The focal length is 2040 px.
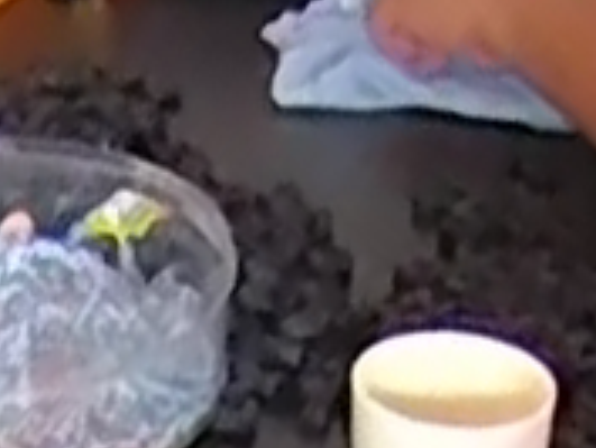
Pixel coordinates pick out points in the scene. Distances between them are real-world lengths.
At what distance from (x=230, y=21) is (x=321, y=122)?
0.181 meters

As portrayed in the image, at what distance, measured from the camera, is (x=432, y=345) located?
0.721m

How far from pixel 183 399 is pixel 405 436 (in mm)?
88

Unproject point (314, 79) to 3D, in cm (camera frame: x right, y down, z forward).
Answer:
(0.9, -7.6, 106.9)

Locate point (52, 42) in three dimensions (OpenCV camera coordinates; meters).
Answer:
(-0.149, -0.110, 1.226)

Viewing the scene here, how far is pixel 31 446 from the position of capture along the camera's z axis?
711 mm

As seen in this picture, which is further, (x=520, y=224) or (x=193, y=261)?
(x=520, y=224)

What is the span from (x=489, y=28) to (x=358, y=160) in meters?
0.101

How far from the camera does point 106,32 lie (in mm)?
1227

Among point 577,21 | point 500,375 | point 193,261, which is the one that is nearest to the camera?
point 500,375

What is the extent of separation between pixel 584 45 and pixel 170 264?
0.246 m

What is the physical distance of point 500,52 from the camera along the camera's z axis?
1.020m

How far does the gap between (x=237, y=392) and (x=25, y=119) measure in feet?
0.899

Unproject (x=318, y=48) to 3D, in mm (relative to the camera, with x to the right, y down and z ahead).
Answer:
(11, -96, 1116)

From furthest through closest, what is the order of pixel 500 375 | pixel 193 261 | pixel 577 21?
pixel 577 21, pixel 193 261, pixel 500 375

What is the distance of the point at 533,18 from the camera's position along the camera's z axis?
99.0 cm

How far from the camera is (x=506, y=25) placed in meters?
1.008

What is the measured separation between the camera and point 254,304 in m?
0.831

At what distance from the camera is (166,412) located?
737 millimetres

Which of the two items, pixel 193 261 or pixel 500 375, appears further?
pixel 193 261

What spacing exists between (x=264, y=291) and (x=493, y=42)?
0.244m

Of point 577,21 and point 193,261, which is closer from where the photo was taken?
point 193,261

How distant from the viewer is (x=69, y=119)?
1013 mm
